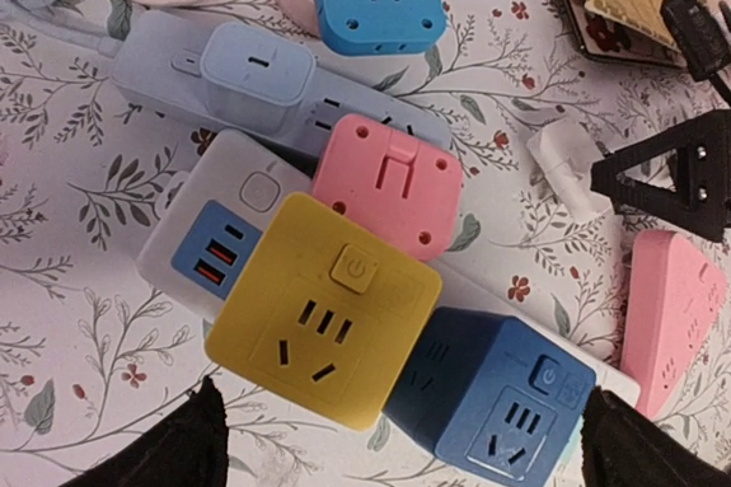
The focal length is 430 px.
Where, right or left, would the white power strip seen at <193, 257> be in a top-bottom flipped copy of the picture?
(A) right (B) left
(B)
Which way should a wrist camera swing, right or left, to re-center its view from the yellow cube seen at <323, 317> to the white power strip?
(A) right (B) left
(B)
